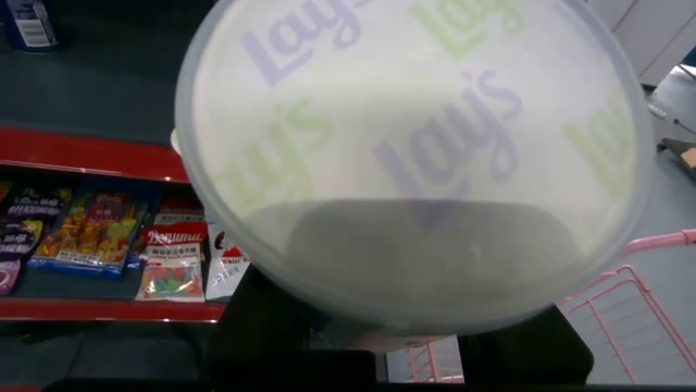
lens-to-point 45,355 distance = 0.960 metres.
lens-to-point 177,250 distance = 0.750 metres.
lens-to-point 174,50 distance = 0.575 metres.
lens-to-point 39,374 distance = 0.937 metres.
lens-to-point 45,360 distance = 0.955 metres.
